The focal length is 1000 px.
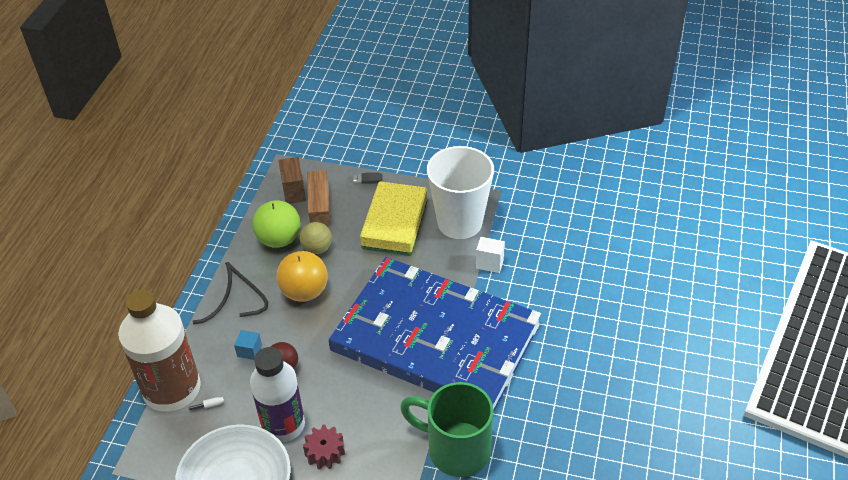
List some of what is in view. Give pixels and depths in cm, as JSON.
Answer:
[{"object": "block", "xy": [318, 197], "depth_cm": 137.8}]

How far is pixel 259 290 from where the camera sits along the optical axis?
130.0 centimetres

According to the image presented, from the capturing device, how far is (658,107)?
4.872 ft

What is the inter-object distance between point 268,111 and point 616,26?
1.581 meters

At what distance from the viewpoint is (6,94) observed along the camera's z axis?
284.3 cm

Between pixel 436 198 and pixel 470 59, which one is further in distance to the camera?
pixel 470 59

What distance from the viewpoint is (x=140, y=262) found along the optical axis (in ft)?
7.883

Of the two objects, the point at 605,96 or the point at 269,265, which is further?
the point at 605,96

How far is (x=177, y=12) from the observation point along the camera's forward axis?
3.097 meters

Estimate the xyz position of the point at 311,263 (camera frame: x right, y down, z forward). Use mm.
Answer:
(-142, 30, 1260)

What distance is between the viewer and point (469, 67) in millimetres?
1614

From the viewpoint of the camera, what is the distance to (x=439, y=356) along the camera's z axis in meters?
1.202

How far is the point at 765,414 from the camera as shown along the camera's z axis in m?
1.150

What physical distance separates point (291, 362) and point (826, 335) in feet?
2.130

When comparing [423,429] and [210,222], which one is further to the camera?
[210,222]

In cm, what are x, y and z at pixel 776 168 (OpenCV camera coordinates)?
(50.8, -10.3, 144.3)

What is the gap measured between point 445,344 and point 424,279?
4.19 inches

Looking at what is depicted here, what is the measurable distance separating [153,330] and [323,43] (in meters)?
0.723
